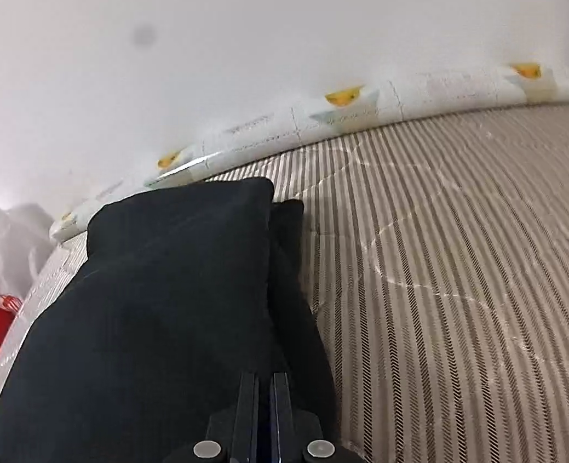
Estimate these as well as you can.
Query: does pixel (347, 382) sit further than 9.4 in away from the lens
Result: No.
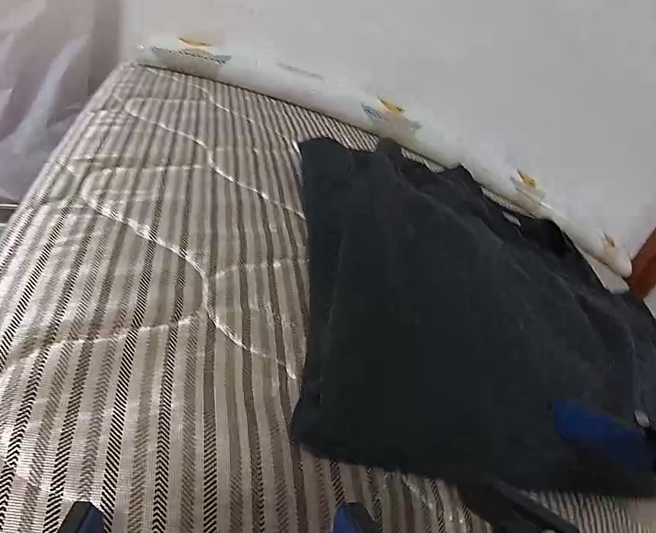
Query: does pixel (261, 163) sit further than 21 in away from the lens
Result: No.
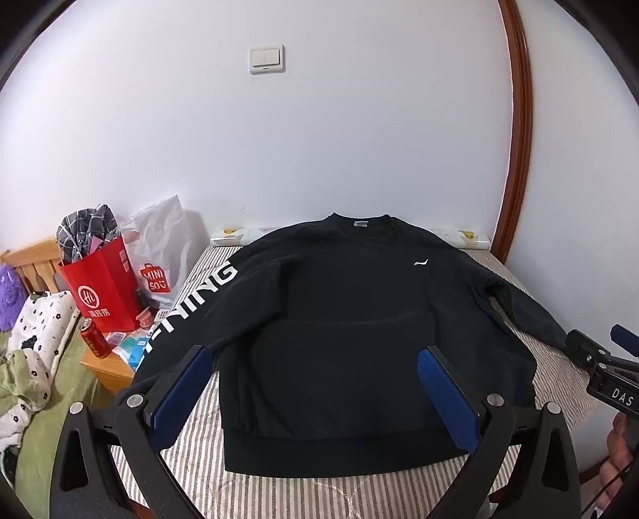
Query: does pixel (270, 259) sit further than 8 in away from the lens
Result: Yes.
